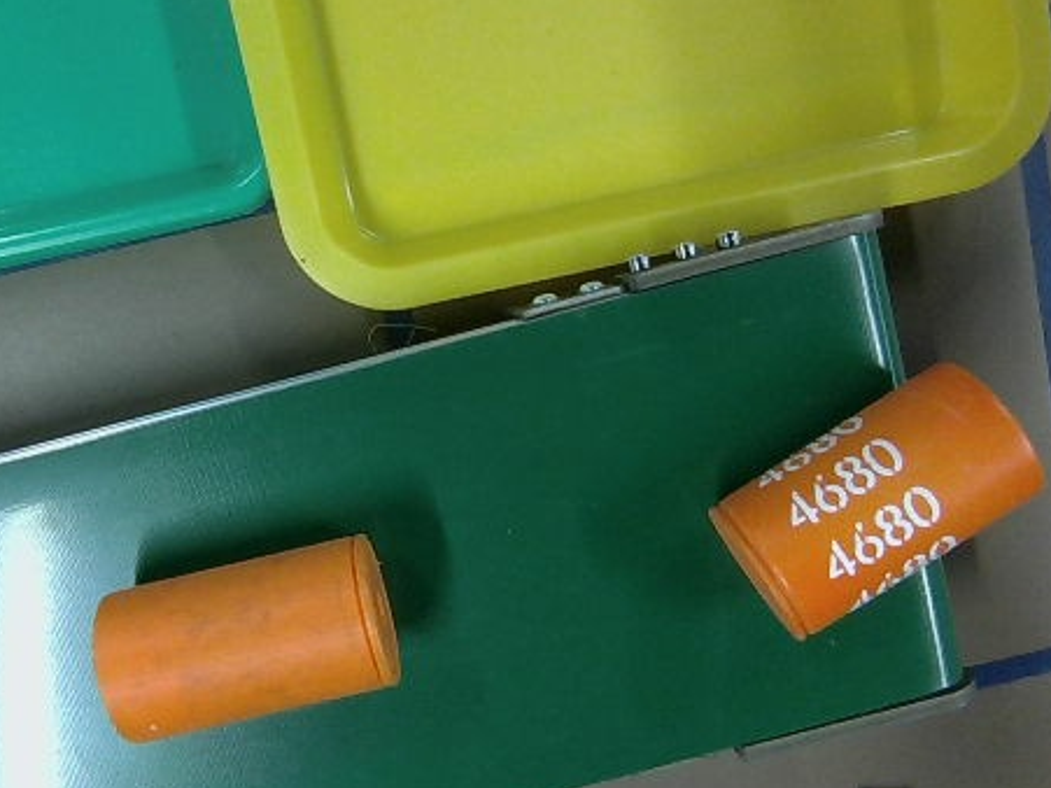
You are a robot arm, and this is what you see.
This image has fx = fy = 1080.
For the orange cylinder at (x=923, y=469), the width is 4.7 centimeters.
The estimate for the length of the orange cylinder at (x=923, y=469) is 9.0 centimeters.
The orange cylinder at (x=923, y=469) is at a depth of 31.8 centimeters.
